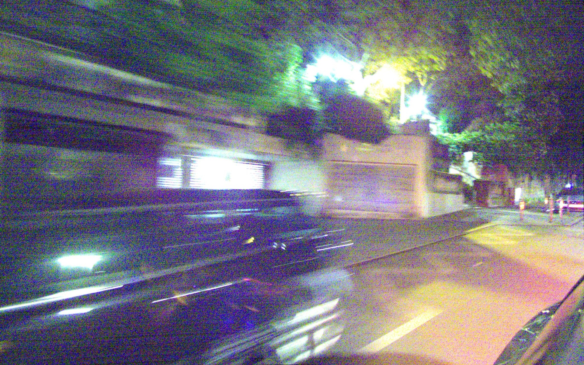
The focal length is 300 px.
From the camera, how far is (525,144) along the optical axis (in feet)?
60.2

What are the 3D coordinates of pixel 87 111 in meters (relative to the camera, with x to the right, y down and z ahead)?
(-4.24, -1.38, 6.38)

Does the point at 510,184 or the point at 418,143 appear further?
the point at 510,184

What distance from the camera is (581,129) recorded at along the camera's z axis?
2964cm

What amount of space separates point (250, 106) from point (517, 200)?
22.0 metres

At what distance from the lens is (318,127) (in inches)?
500

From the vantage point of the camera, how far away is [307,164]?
13059mm

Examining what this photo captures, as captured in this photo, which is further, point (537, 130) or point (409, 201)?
point (537, 130)

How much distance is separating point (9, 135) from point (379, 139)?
426 inches

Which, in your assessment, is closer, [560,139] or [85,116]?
[85,116]

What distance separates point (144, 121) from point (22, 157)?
234 centimetres

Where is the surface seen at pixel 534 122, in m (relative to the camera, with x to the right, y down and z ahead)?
(16.73, -3.68, 20.51)

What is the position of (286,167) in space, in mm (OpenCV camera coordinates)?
(-91, -534, 14178)

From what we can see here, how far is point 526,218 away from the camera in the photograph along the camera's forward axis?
1205 cm

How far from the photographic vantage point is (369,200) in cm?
1225

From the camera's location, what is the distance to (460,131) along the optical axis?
70.8 feet

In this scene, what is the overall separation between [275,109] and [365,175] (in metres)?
7.56

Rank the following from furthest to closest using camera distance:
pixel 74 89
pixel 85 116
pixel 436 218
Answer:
pixel 436 218 > pixel 85 116 > pixel 74 89

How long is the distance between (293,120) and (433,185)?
6358 mm

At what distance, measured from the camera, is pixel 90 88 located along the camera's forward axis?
4.66 m

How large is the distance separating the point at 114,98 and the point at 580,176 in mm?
58411

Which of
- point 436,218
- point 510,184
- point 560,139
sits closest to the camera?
point 436,218

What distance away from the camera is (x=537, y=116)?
20319 mm
